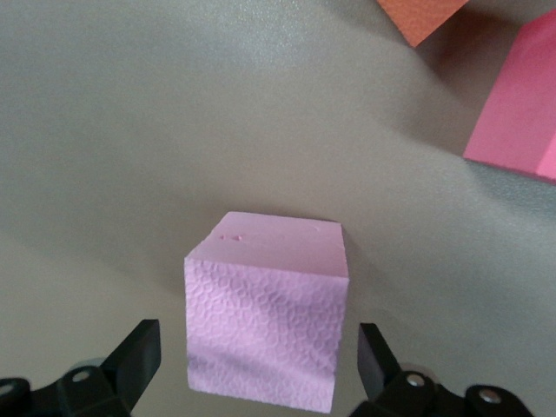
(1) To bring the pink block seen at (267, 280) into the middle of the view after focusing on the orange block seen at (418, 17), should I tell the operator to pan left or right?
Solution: left
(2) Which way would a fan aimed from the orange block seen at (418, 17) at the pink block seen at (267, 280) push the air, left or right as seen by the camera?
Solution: left
